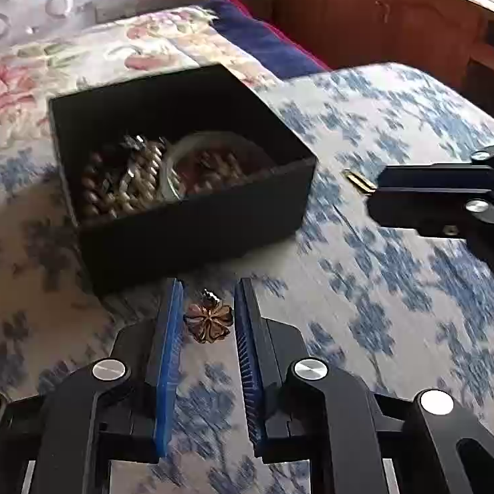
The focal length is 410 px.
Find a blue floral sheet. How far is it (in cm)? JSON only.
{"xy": [378, 336], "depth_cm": 19.3}
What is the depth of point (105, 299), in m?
0.21
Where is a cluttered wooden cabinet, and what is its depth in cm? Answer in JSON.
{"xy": [378, 2], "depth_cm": 134.8}
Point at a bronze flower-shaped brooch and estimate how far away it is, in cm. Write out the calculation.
Position in the image: (208, 319)
Opposite edges: (194, 340), (221, 299)
Span in the image = sqrt((221 - 194)^2 + (340 - 299)^2) = 49 px
Physical span: about 1.6 cm
Depth = focal length * physical span / span in the image = 410 * 1.6 / 49 = 13.4 cm
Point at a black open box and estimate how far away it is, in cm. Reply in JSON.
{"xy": [204, 216], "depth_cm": 19.9}
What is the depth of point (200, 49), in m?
1.17
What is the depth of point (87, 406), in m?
0.06
